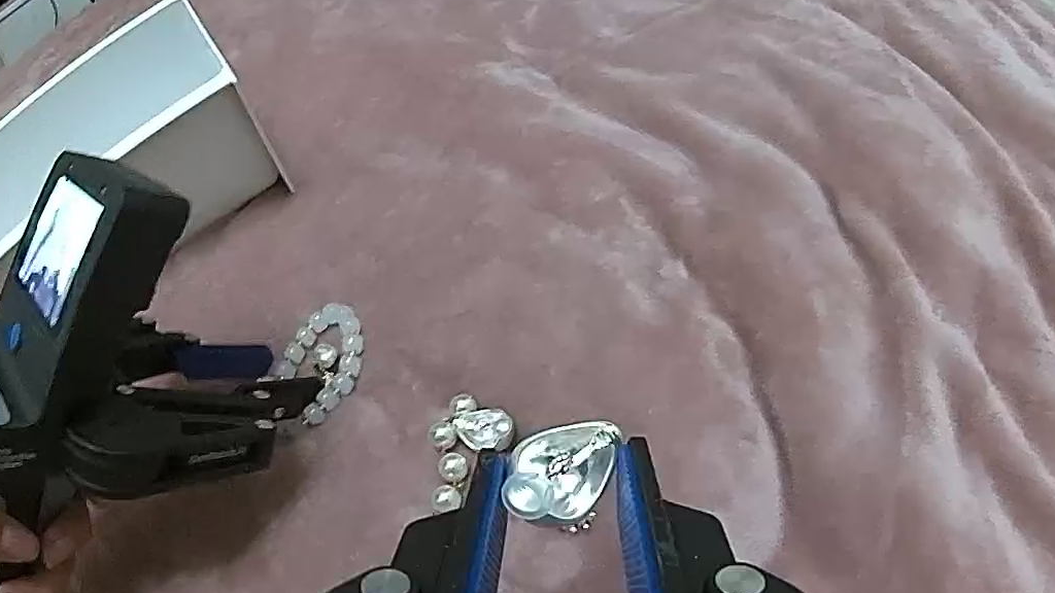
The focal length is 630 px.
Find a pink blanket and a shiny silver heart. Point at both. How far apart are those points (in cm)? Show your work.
Pink blanket: pixel (933, 292), depth ≈ 25.1 cm
Shiny silver heart: pixel (573, 460), depth ≈ 12.1 cm
Difference in the image plane ≈ 16.8 cm
Depth difference = 25.1 - 12.1 = 13.0 cm
Distance = √(difference in the image plane² + depth difference²) = √(16.8² + 13.0²) = 21.2 cm
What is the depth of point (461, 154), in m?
0.369
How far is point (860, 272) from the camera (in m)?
0.265
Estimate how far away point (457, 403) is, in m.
0.261
